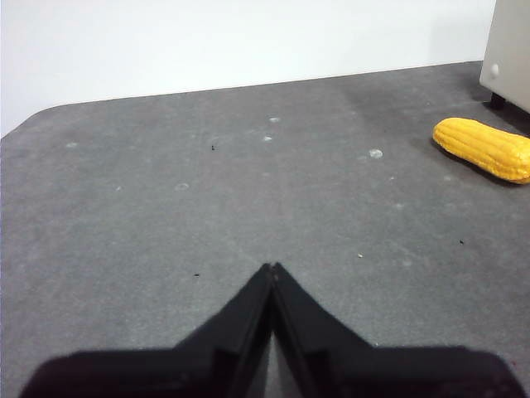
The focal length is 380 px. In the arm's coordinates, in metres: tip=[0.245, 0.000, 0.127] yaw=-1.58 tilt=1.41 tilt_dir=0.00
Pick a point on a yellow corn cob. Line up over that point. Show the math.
Yellow corn cob: at (501, 152)
Where the gripper would land: below the image
Offset right in the image ~ 0.215 m
Offset up in the image ~ 0.244 m
Image right, in the arm's axes = (cos(yaw), sin(yaw)) = (cos(-1.58), sin(-1.58)) = (-0.009, -1.000)
Image up, in the arm's axes = (-sin(yaw), cos(yaw)) = (1.000, -0.009)
Move = offset right * image right + offset up * image up = 0.215 * (-0.009, -1.000) + 0.244 * (1.000, -0.009) = (0.242, -0.217) m
Target = tip + move = (0.245, 0.000) + (0.242, -0.217) = (0.487, -0.217) m
Length of the move = sqrt(0.242**2 + (-0.217)**2) = 0.325 m
Lined up before moving (within 0.02 m)? 0.325 >= 0.02, so no
